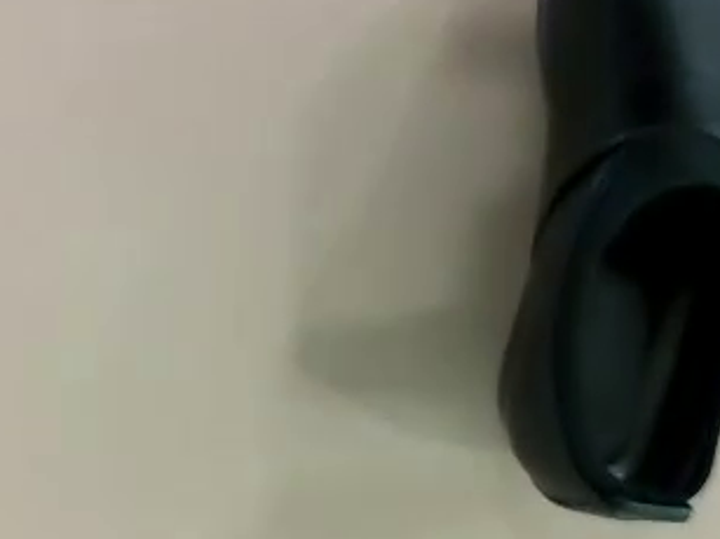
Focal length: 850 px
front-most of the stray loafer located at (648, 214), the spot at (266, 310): stray loafer located at (648, 214)
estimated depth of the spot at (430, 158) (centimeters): 31.7
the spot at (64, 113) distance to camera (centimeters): 30.4
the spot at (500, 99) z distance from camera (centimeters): 31.6
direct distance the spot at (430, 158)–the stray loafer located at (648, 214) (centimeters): 10.2
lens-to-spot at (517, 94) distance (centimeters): 31.6
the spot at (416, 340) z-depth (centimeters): 32.7
